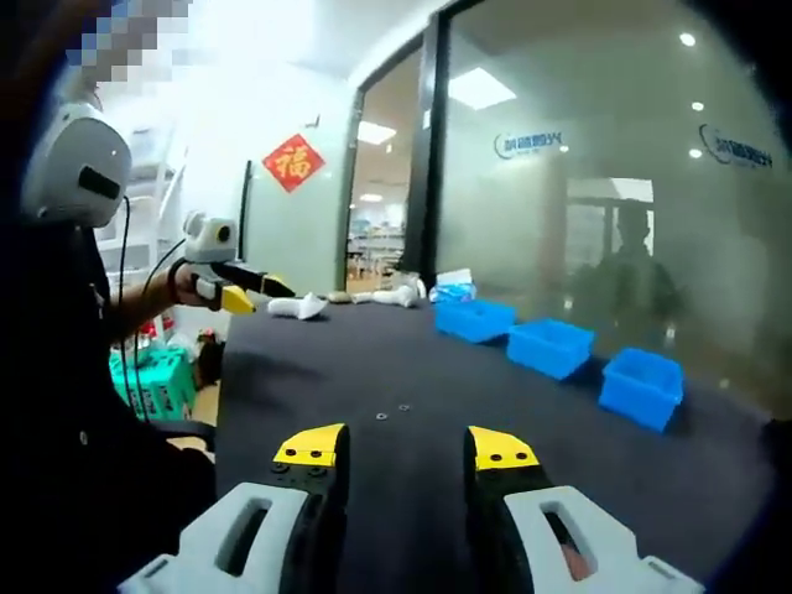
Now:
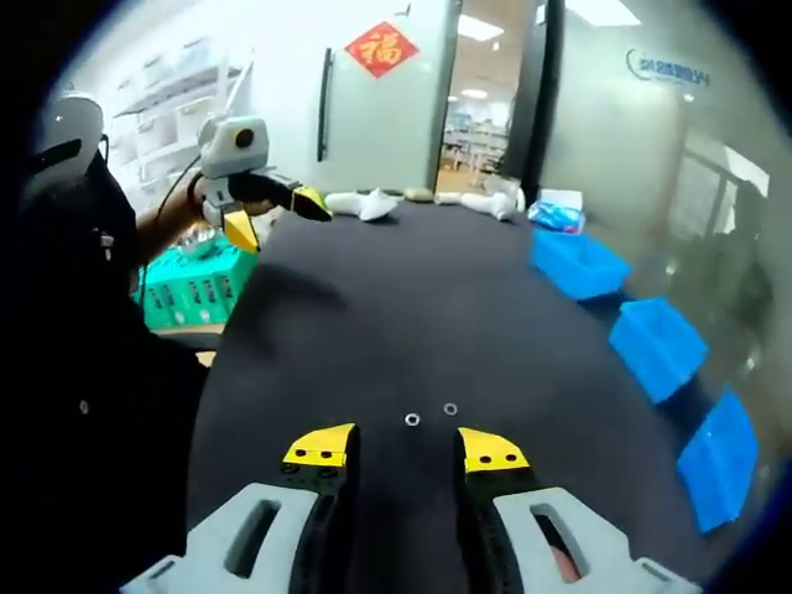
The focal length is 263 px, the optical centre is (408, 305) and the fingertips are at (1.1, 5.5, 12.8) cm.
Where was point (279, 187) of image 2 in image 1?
[250, 274]
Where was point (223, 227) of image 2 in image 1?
[219, 298]
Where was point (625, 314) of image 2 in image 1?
[514, 334]
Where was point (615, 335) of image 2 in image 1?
[512, 351]
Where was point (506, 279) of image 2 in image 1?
[424, 342]
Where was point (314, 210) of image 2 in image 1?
[284, 291]
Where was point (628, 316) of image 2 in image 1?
[517, 334]
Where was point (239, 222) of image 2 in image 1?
[237, 291]
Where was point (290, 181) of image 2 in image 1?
[256, 271]
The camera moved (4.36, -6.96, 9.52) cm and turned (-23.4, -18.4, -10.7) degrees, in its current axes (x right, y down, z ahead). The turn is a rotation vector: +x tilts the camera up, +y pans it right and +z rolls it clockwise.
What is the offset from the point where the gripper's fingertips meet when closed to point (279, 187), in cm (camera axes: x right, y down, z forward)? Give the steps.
Match in image 1: (250, 274)
Lens distortion: large, but it mostly cancels out here
With the camera's turn undone = (250, 274) rotated by (23.4, 18.4, 10.7) degrees = (353, 141)
Shift in x = 353 - 279 = 74 px
Pixels from centre = 353 - 408 = -55 px
Depth = (focal length · move right - pixels from centre · move ahead) / shift = (263 · 4.36 - (-55) · 9.52) / 74 = (1146.68 - (-523.6)) / 74 = 1670.28 / 74 = 22.6 cm
Right of the camera ≈ -13.3 cm
Down from the camera ≈ -12.1 cm
From the fingertips = (right, down, depth) - fingertips = (-13.3, -12.1, 22.6) - (1.1, 5.5, 12.8) = (-14.4, -17.6, 9.8) cm
Between the fingers? no
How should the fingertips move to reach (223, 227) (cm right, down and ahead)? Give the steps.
Match in image 1: (219, 298)
Lens distortion: large, but it mostly cancels out here
With the camera's turn undone = (219, 298) rotated by (23.4, 18.4, 10.7) degrees = (327, 166)
Shift in x = 327 - 223 = 104 px
Pixels from centre = 327 - 408 = -81 px
Depth = (focal length · move right - pixels from centre · move ahead) / shift = (263 · 4.36 - (-81) · 9.52) / 104 = (1146.68 - (-771.12)) / 104 = 1917.8 / 104 = 18.4 cm
Right of the camera ≈ -16.5 cm
Down from the camera ≈ -7.1 cm
From the fingertips = (right, down, depth) - fingertips = (-16.5, -7.1, 18.4) - (1.1, 5.5, 12.8) = (-17.6, -12.6, 5.6) cm
Between the fingers? no
